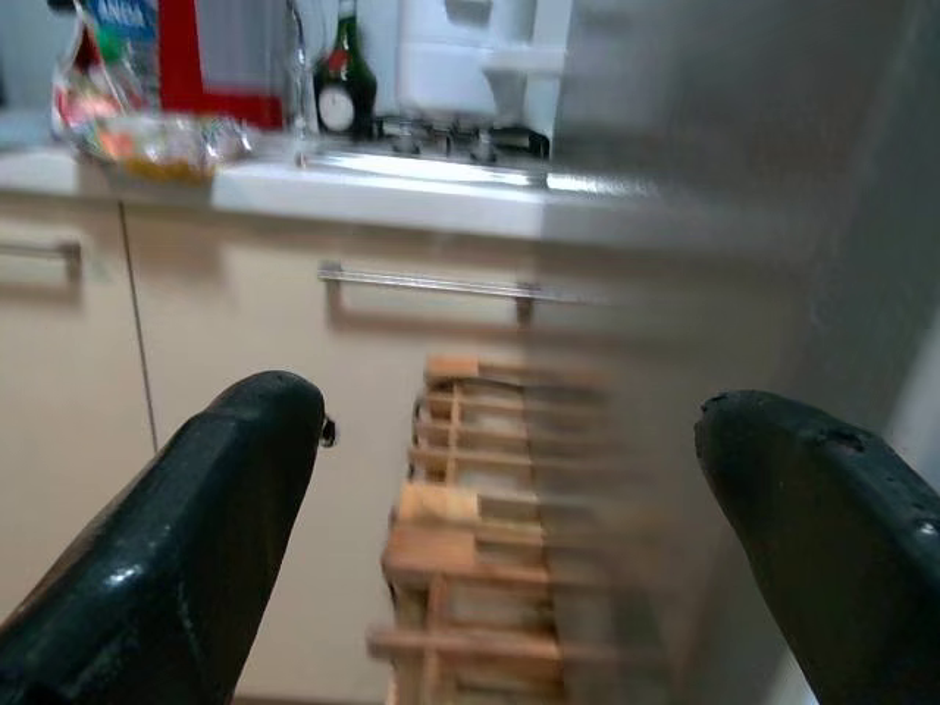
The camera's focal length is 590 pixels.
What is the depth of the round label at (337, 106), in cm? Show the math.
True size ≈ 6.4 cm
Edges: (337, 87), (337, 131)
Size in pixels = 131 − 87 = 44 px
Distance = focal length × true size / size in pixels = 590 × 6.4 / 44 = 85.8 cm
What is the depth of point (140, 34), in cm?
60.3
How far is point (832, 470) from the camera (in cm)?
7.0
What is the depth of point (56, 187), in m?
0.525
